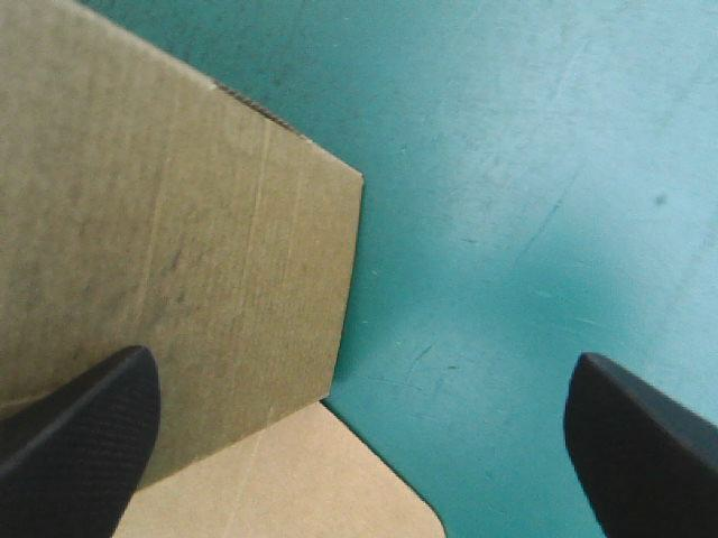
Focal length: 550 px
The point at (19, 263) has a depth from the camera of 96 millimetres.
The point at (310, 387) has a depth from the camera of 232 millimetres.
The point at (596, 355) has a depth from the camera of 118 millimetres.
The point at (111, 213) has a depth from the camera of 112 millimetres.
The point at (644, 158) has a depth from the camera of 217 millimetres.
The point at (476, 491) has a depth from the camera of 242 millimetres.
